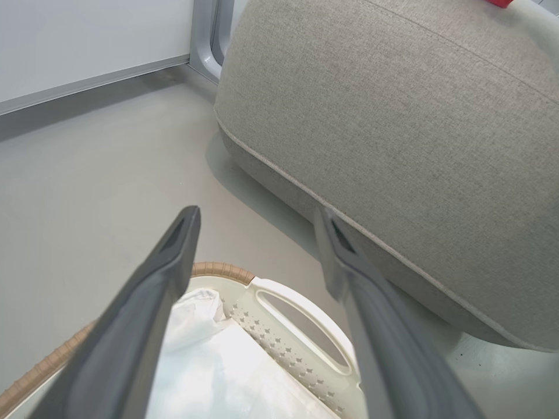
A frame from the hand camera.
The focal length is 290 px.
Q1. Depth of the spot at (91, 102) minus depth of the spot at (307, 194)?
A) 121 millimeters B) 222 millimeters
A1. A)

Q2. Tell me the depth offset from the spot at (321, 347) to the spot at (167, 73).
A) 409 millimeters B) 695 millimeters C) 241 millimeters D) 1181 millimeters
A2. A)

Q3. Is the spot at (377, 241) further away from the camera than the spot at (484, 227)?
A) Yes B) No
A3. A)

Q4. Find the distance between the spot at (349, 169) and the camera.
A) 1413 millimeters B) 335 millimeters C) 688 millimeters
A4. B)

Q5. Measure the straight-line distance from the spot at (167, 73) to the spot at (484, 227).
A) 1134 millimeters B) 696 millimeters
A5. B)

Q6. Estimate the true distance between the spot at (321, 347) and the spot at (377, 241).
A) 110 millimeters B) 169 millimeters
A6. B)

